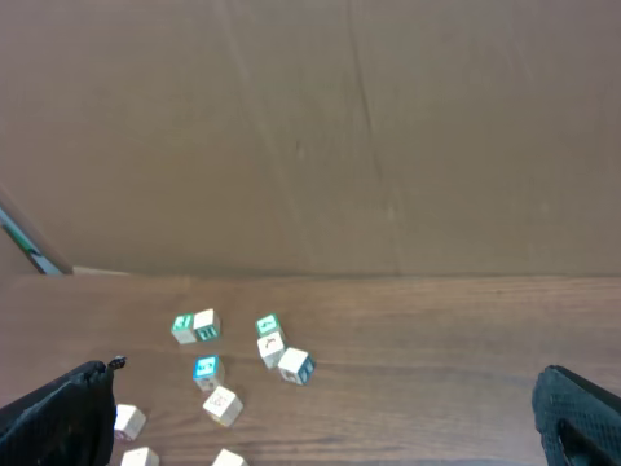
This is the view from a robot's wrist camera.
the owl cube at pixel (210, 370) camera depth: 21.3 in
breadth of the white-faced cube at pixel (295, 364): 1.7 in
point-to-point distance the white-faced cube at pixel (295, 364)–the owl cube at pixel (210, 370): 4.6 in
